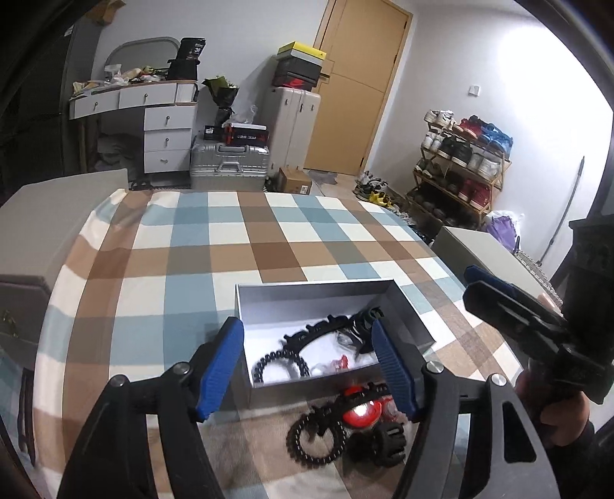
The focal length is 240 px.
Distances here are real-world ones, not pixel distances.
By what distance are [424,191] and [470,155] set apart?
53.3 centimetres

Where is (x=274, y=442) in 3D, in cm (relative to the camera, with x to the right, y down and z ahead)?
(-2.9, 15.3, 15.7)

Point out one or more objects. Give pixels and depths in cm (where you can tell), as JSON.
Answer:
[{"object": "grey open box", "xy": [330, 291], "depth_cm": 25.0}, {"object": "black bead bracelet", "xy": [314, 441]}, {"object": "shoe rack", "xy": [456, 169]}, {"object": "black scrunchie", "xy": [293, 442], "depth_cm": 15.6}, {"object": "checked tablecloth", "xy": [230, 245], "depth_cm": 34.9}]

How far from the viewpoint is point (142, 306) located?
22.3cm

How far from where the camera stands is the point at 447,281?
1.383ft

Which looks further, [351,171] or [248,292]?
[351,171]

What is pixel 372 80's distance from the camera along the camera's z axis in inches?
68.91

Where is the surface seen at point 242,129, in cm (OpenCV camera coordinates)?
(-37.3, -76.0, 116.8)

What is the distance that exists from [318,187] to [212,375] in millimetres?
1923

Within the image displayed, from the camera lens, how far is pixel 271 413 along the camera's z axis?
179 millimetres

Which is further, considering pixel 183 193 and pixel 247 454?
pixel 183 193

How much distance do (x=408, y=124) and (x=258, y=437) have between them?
2459 mm

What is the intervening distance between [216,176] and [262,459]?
1383 mm

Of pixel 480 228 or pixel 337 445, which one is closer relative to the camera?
pixel 337 445

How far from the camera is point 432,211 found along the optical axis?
4.914ft

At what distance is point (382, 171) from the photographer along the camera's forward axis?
2262 millimetres

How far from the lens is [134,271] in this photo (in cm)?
25.5

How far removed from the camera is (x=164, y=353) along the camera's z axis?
0.627 feet
